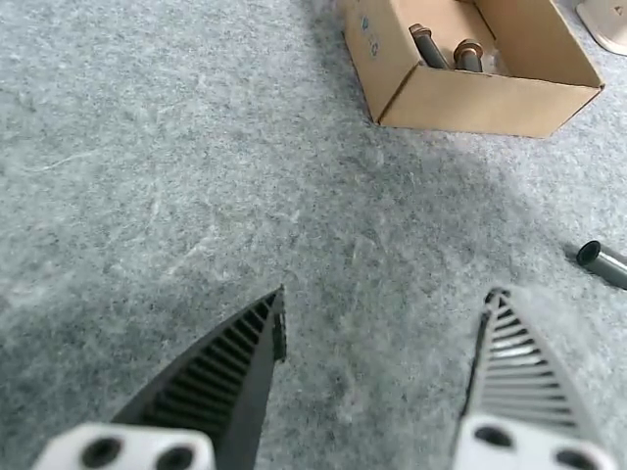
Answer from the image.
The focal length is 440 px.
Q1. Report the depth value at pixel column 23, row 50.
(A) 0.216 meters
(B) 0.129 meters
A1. A

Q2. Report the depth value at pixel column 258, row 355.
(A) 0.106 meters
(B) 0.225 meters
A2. A

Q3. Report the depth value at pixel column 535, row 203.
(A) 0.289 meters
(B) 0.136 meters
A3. A

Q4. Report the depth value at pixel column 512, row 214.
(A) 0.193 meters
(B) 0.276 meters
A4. B

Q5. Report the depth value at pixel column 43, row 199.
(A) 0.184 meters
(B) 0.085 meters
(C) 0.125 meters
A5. A

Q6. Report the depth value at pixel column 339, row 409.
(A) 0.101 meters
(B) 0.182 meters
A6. B

